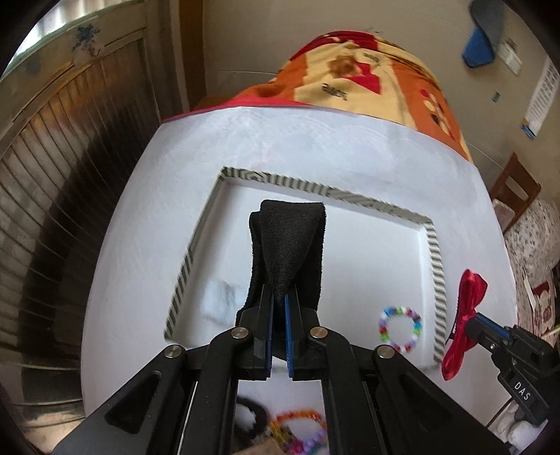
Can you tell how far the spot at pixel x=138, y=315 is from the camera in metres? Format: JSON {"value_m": 0.204}
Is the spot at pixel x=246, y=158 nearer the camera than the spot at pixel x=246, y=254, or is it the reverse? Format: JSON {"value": "spot at pixel x=246, y=254"}
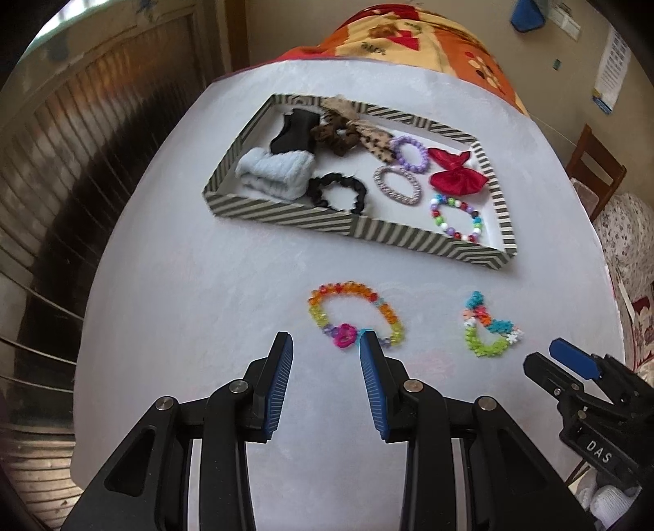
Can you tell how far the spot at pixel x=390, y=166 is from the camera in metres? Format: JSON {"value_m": 0.290}
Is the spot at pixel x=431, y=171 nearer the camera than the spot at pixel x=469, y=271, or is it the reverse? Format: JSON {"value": "spot at pixel x=469, y=271"}
